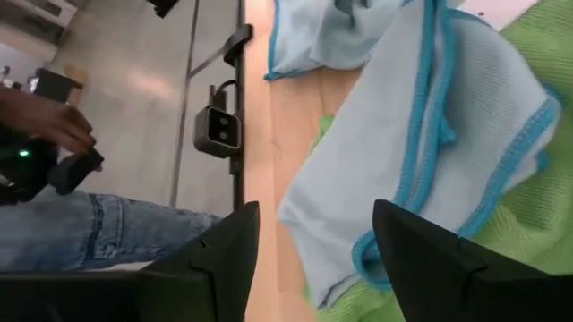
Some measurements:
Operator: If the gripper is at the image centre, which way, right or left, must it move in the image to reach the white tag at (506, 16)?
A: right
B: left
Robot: A
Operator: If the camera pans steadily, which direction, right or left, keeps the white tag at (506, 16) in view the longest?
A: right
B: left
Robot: A
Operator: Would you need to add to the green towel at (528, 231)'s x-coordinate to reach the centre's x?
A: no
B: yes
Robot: A
